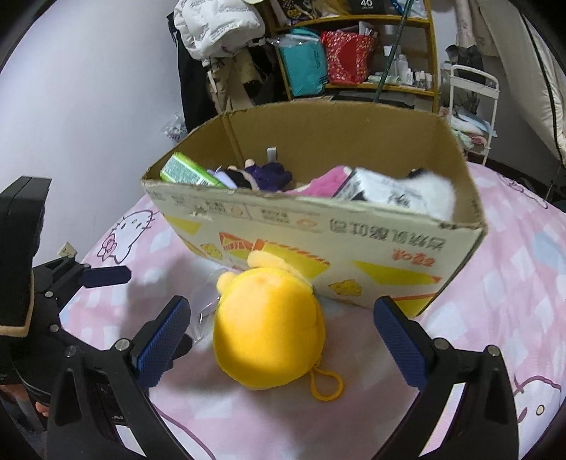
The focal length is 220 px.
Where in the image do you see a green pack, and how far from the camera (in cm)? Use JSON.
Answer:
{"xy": [183, 173], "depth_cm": 16.1}

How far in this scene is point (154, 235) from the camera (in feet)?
0.92

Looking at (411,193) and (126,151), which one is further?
(126,151)

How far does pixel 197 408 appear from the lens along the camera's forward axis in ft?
0.42

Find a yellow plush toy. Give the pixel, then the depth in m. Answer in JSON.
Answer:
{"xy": [268, 326], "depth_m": 0.123}

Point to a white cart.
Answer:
[483, 90]

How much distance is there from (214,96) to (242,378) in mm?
1096

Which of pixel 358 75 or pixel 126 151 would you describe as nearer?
pixel 358 75

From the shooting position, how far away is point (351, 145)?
0.668 ft

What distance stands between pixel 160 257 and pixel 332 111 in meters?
0.26

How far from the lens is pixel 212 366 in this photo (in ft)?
0.51

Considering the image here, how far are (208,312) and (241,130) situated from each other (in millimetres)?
210

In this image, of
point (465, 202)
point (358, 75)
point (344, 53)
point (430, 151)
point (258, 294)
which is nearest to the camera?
point (465, 202)

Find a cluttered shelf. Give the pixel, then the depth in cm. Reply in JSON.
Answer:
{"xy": [353, 64], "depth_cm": 65.1}

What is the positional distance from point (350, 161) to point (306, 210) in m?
0.15

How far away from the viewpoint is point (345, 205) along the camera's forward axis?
3.44 inches

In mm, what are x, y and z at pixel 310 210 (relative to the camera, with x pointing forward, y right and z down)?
(98, 13, -11)

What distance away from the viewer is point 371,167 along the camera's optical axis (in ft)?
0.69

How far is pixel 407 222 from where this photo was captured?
7.9cm

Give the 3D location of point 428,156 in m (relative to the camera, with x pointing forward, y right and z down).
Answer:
(0.167, 0.142, -0.076)

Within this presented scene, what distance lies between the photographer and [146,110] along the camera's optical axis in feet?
2.79

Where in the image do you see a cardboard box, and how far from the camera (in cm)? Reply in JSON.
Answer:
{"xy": [318, 233], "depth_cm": 11.0}
